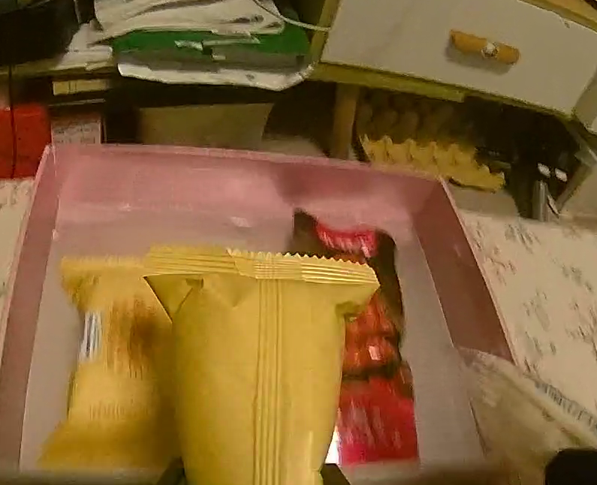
Question: Give a pixel on a red snack packet, and its distance along the optical axis in centimeters.
Answer: (x=376, y=372), 28.4 cm

Question: what depth is the yellow snack packet at (x=256, y=402) at
Answer: 12.9 cm

